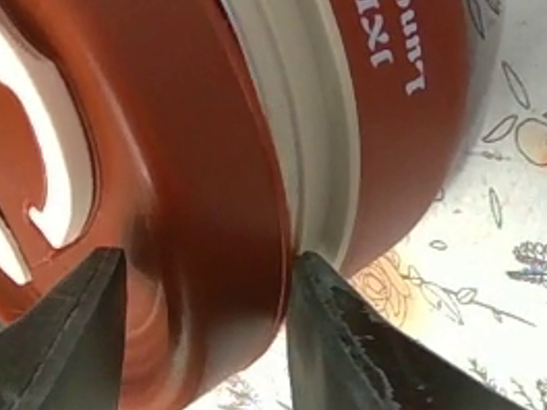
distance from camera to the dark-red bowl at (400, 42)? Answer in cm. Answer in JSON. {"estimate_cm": 14.6}
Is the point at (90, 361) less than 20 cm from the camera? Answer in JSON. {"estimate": true}
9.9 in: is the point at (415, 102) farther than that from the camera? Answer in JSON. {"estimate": false}
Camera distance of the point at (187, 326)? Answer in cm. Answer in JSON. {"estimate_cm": 14.0}
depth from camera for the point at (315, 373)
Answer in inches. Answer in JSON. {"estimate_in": 4.2}
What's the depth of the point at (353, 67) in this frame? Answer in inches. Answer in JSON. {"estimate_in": 5.6}
